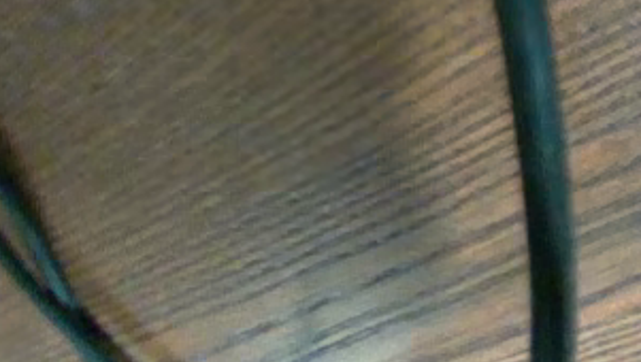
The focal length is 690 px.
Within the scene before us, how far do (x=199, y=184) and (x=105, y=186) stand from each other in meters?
0.021

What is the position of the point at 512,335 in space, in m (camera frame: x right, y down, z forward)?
(0.033, 0.026, 0.117)

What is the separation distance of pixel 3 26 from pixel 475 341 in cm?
10.2

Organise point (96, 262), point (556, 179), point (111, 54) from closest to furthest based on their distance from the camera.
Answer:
point (556, 179) < point (111, 54) < point (96, 262)

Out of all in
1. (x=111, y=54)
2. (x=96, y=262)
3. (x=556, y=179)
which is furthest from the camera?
(x=96, y=262)

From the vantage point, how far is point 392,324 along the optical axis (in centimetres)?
12.5

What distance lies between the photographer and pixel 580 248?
0.349 feet

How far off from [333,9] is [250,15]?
0.56 inches

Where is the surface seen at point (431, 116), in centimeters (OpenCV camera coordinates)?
(1.7, -1.0, 10.7)

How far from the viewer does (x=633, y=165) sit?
3.87 inches

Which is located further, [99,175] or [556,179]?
[99,175]

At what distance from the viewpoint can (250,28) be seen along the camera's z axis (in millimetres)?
112

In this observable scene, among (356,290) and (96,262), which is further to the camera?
(96,262)

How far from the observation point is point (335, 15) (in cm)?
10.6

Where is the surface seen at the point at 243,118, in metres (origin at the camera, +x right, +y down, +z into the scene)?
(-0.013, -0.011, 0.119)

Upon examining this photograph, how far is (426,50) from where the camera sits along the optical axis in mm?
103

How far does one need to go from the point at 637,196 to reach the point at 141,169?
0.086 metres

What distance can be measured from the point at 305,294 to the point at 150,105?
0.044 meters

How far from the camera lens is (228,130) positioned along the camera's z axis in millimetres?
121

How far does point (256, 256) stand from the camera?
129 mm

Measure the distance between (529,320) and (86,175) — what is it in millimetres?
87

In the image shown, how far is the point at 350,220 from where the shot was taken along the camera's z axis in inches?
4.70
